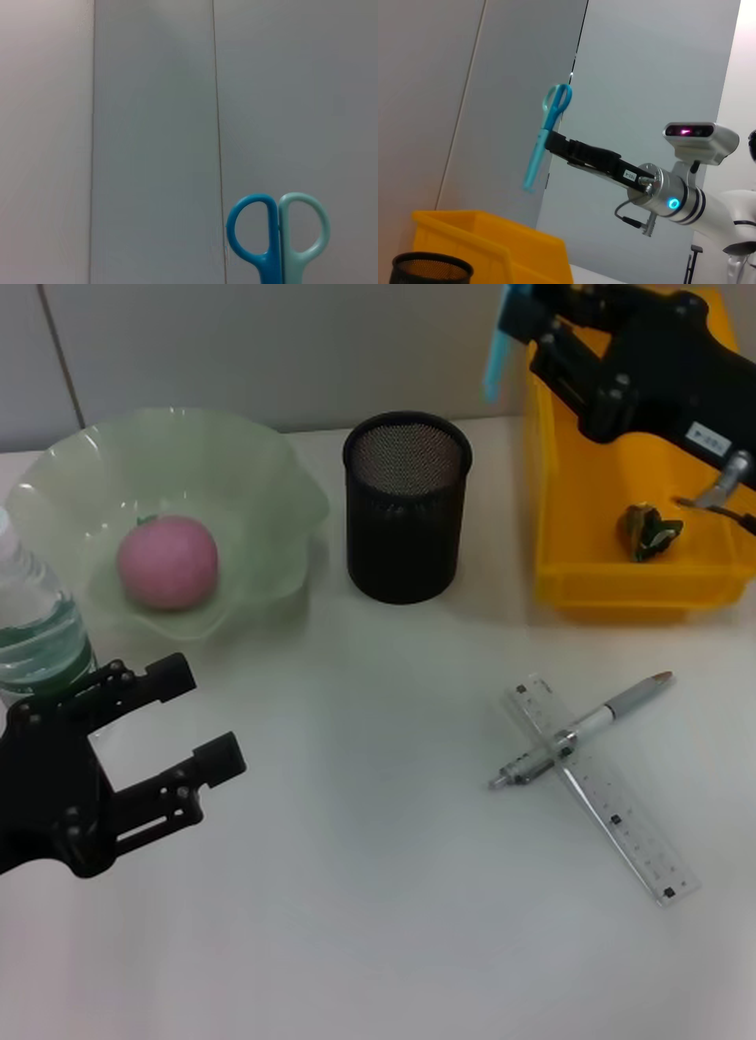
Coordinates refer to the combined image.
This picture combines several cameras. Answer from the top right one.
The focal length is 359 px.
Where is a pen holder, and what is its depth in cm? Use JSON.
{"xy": [431, 269], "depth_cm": 41.7}
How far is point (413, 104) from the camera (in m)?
0.512
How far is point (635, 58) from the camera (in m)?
0.956
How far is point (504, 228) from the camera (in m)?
0.605
